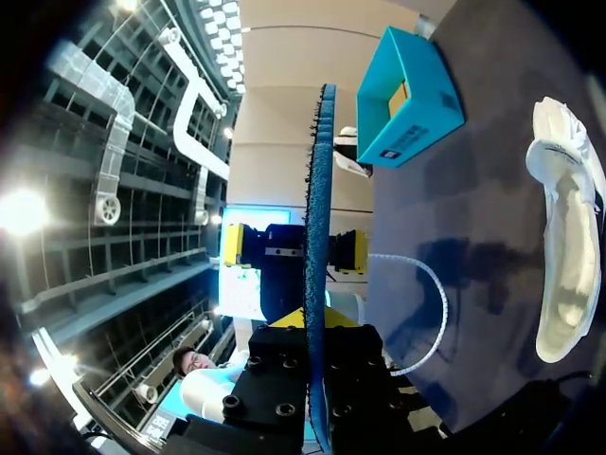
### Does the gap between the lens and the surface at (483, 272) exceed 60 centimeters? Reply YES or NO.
NO

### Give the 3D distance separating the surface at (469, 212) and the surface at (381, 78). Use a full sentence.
From the surface at (469, 212) to the surface at (381, 78) it is 52.9 centimeters.

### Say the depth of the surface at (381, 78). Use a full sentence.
The estimated depth of the surface at (381, 78) from the camera is 50.0 centimeters.

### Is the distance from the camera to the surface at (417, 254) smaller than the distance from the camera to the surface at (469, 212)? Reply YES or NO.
NO

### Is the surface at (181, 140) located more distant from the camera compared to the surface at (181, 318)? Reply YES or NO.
NO

